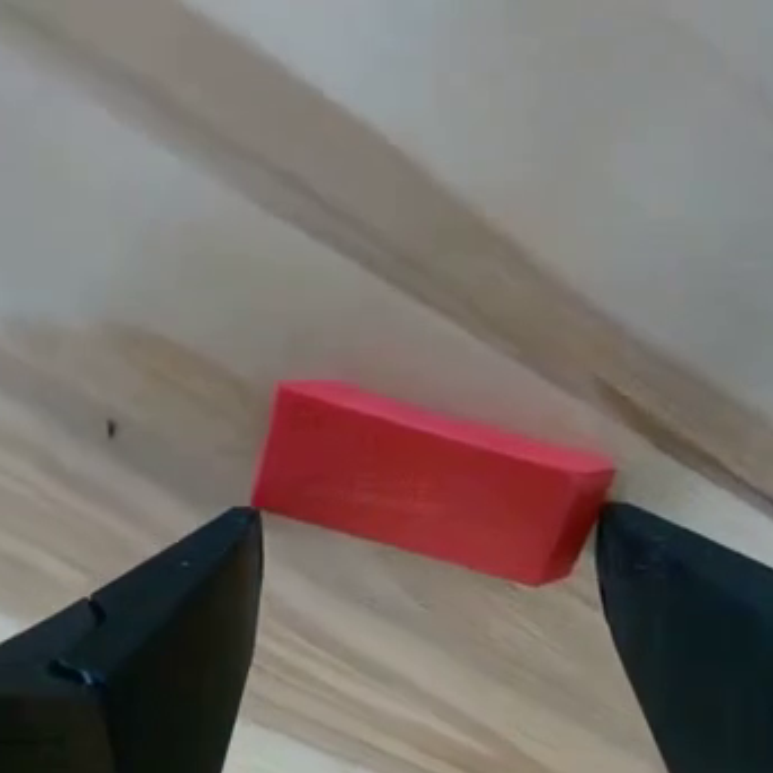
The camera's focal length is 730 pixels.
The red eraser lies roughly 1.4 cm from the fingertips.
